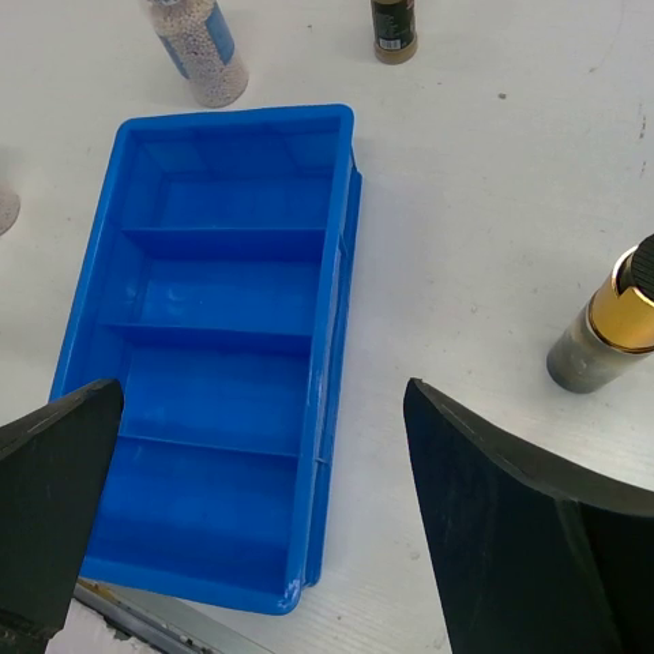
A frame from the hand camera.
Determine whether the blue tray is wider than 49 cm. Answer yes or no. -> No.
Need to know how long the blue tray is before moving on. -> 34.8 cm.
How far is the brown black-capped spice jar @ column 394, row 47 to the blue tray @ column 211, row 296? -> 28.1 cm.
